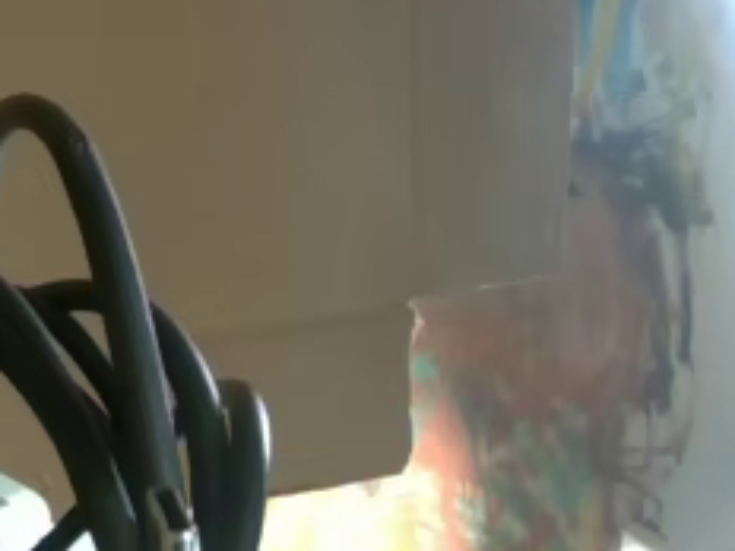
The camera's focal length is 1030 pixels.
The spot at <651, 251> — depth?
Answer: 2778 millimeters
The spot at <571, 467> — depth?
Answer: 2841 millimeters
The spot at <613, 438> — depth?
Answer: 2859 millimeters
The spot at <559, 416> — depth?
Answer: 2792 millimeters
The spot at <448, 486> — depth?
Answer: 2723 millimeters
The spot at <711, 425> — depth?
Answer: 2960 millimeters
